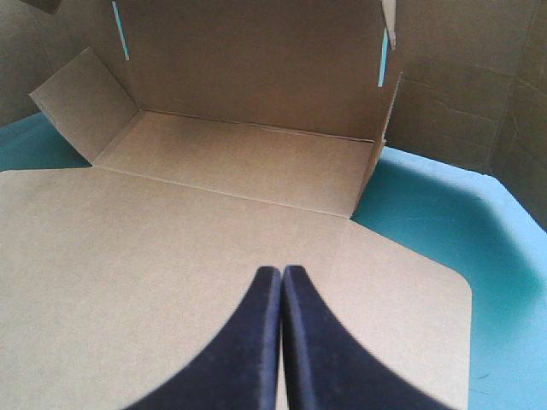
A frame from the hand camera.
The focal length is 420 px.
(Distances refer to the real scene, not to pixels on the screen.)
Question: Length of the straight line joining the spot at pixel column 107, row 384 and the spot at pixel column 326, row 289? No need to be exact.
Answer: about 6 in

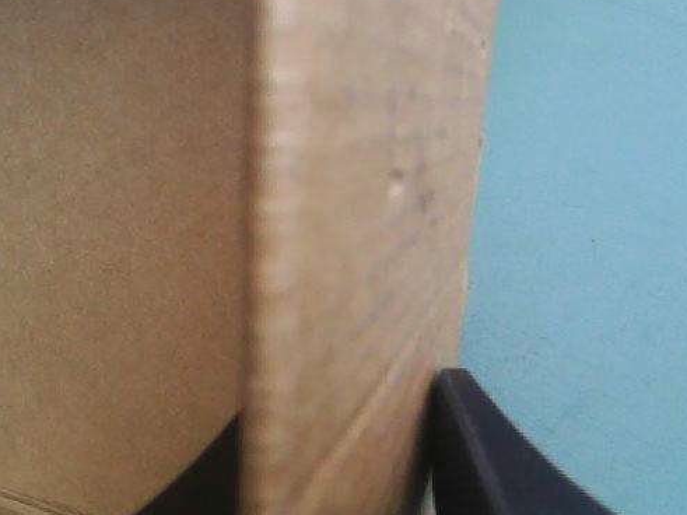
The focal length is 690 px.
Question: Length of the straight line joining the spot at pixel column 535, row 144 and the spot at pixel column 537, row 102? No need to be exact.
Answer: about 1 in

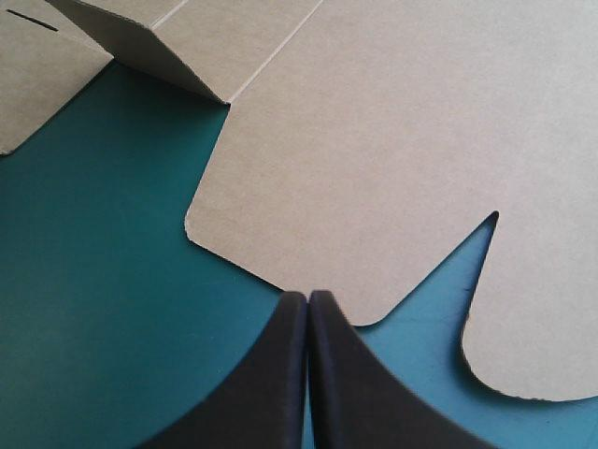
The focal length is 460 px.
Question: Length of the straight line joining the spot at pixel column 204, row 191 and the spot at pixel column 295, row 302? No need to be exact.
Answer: about 7 in

